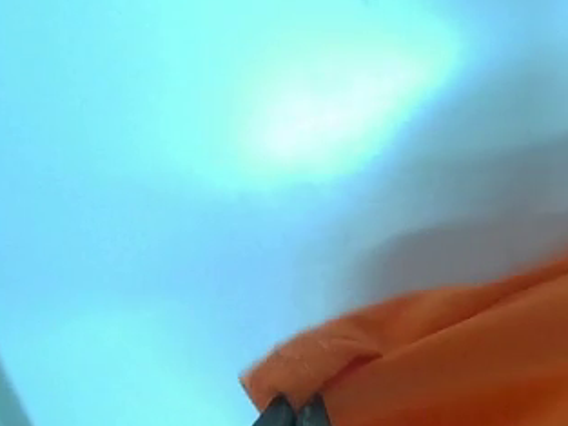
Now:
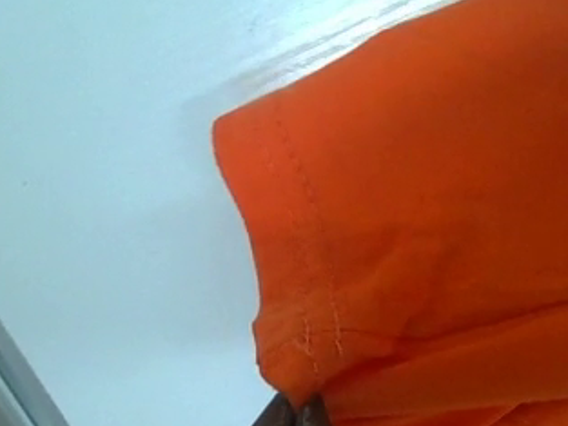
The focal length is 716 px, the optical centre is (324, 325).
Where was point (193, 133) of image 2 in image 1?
[267, 341]
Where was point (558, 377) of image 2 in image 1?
out of view
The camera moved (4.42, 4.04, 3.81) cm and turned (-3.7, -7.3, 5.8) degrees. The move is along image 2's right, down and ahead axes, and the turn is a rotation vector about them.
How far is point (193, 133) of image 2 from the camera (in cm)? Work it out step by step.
Match in image 1: (267, 341)
Lens distortion: small
With the camera's turn undone = (267, 341) rotated by (3.7, 7.3, -5.8) degrees = (358, 296)
Shift in x = 358 − 193 = 165 px
Pixels from centre = 358 − 324 = 34 px
Depth = (focal length × move right − pixels from centre × move ahead) / shift = (716 × 4.42 − 34 × 3.81) / 165 = (3164.72 − 129.54) / 165 = 3035.18 / 165 = 18.4 cm
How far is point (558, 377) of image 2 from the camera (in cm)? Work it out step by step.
Match in image 1: out of view, so can't triangulate
Estimated depth ≈ 15.7 cm
